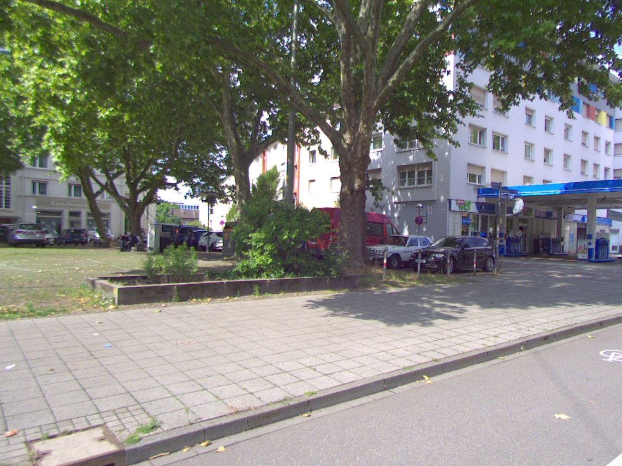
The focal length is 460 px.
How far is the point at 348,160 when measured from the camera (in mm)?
14888

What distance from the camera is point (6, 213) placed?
51648mm

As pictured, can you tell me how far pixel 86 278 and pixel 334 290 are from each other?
6.08 metres

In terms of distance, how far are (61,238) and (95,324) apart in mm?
39004

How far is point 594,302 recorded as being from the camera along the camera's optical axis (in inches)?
410

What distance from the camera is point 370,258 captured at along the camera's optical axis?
18488 millimetres

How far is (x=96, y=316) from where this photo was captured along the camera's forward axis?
23.3 ft

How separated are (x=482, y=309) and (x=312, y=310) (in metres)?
3.43

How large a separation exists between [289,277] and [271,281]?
488 millimetres

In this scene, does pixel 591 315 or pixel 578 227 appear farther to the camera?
pixel 578 227

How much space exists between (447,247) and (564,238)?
29727mm

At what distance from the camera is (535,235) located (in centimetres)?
3898

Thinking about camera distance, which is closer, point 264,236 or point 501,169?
point 264,236

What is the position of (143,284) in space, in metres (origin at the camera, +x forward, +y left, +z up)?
(9.86, 3.54, -1.06)

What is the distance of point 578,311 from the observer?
911cm

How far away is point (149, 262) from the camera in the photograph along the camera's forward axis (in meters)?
9.41

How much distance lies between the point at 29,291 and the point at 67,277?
8.43ft

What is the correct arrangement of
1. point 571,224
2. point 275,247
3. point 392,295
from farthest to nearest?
point 571,224 → point 275,247 → point 392,295

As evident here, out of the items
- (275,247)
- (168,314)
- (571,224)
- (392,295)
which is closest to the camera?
(168,314)

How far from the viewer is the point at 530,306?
9.46 meters

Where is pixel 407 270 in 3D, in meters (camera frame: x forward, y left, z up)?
(16.97, -3.64, -1.37)

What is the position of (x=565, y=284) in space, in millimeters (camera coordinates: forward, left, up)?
(14002, -8051, -1557)

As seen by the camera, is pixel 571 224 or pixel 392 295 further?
pixel 571 224
